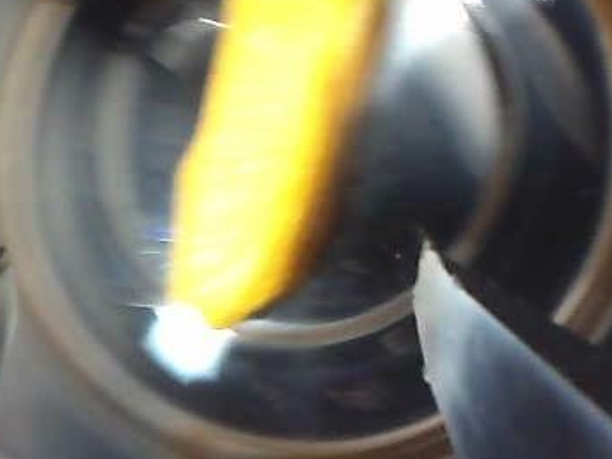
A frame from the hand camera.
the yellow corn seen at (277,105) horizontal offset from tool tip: 0.6 in to the right
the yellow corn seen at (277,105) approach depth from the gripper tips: 3.1 in
